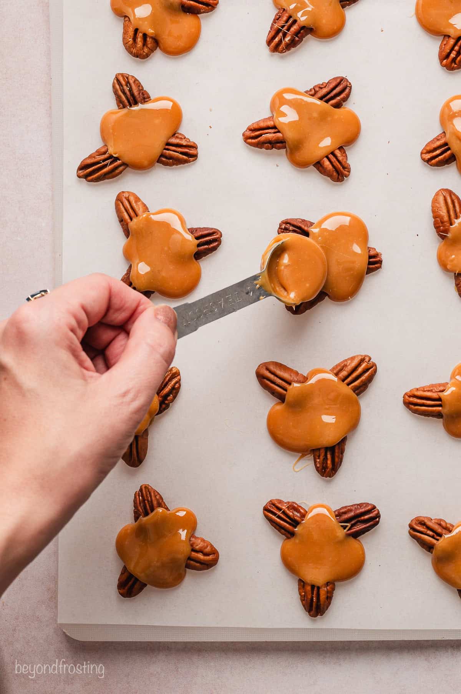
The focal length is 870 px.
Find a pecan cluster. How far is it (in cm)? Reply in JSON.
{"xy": [342, 371], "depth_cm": 48.2}
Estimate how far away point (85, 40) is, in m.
0.49
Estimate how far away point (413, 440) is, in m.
0.49
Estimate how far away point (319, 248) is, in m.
0.47
